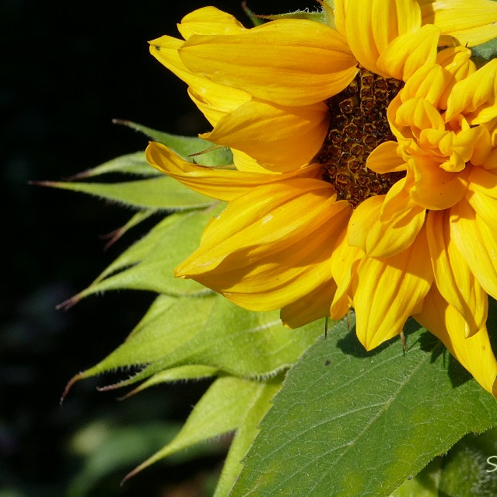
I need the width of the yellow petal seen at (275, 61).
18 millimetres

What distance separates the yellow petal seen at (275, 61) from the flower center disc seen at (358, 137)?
28 millimetres

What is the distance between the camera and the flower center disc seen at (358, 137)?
347 millimetres

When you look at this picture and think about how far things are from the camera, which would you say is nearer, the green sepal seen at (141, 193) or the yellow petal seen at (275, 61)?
The yellow petal

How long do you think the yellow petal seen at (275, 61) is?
40 millimetres

